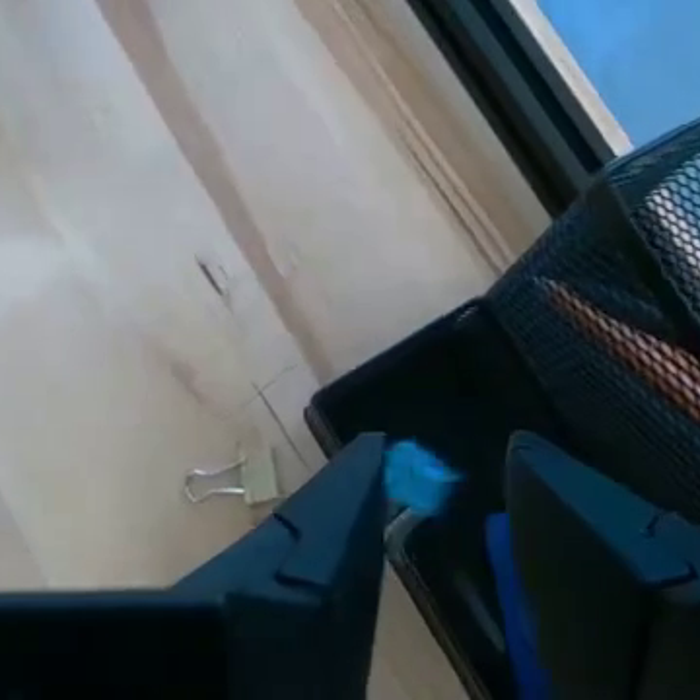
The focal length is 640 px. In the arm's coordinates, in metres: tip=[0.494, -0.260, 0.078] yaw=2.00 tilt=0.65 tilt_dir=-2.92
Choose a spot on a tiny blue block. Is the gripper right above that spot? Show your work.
Tiny blue block: at (417, 473)
Going straight down, the gripper lands at: (391, 487)
Offset right in the image ~ 0.007 m
Offset up in the image ~ 0.003 m
Image right, in the arm's axes = (cos(yaw), sin(yaw)) = (cos(2.00), sin(2.00)) = (-0.416, 0.909)
Image up, in the arm's axes = (-sin(yaw), cos(yaw)) = (-0.909, -0.416)
Move = offset right * image right + offset up * image up = 0.007 * (-0.416, 0.909) + 0.003 * (-0.909, -0.416) = (-0.006, 0.005) m
Target = tip + move = (0.494, -0.260) + (-0.006, 0.005) = (0.488, -0.255) m
Length of the move = sqrt((-0.006)**2 + 0.005**2) = 0.008 m
Lined up (within 0.02 m)? 0.008 < 0.02, so yes
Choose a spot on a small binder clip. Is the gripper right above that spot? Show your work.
Small binder clip: at (234, 479)
Going straight down, the gripper lands at: (391, 487)
Offset right in the image ~ -0.043 m
Offset up in the image ~ 0.001 m
Image right, in the arm's axes = (cos(yaw), sin(yaw)) = (cos(2.00), sin(2.00)) = (-0.416, 0.909)
Image up, in the arm's axes = (-sin(yaw), cos(yaw)) = (-0.909, -0.416)
Move = offset right * image right + offset up * image up = -0.043 * (-0.416, 0.909) + 0.001 * (-0.909, -0.416) = (0.017, -0.040) m
Target = tip + move = (0.494, -0.260) + (0.017, -0.040) = (0.511, -0.300) m
Length of the move = sqrt(0.017**2 + (-0.040)**2) = 0.043 m
Lined up (within 0.02 m)? 0.043 >= 0.02, so no
